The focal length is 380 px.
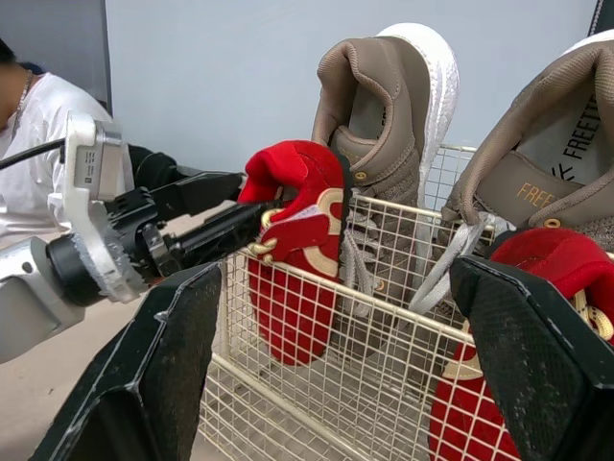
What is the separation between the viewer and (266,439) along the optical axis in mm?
279

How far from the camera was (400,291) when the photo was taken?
0.946ft

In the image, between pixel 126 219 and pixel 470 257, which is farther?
pixel 126 219

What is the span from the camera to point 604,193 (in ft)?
0.667

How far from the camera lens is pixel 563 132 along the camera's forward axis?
209mm

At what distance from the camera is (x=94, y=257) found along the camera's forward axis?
0.644ft

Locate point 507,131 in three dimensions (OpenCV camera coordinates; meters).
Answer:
(0.114, -0.058, 0.207)

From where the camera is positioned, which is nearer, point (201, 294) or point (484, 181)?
point (201, 294)

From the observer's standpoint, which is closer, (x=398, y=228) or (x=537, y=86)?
(x=537, y=86)

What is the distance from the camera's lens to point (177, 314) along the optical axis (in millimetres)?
70

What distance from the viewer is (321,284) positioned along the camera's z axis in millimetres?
235

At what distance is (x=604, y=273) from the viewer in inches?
5.48

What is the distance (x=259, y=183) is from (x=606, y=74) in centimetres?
19.2

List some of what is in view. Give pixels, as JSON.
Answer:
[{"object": "plain grey wall", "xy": [241, 58]}]

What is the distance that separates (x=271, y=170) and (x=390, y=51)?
0.117 m

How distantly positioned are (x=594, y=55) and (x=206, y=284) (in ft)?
0.676

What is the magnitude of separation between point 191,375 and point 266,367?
0.266 meters

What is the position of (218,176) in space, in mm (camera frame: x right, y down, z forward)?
(-64, -43, 275)
